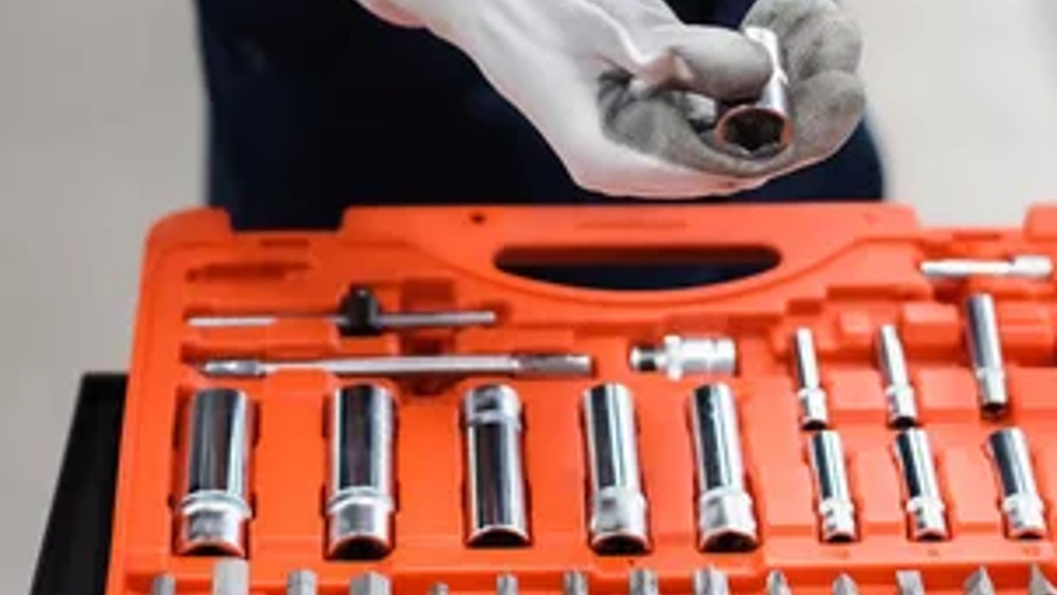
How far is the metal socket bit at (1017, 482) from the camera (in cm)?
174.7
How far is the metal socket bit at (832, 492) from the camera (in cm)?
174.2
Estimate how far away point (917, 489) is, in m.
1.746
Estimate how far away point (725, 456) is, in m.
1.741
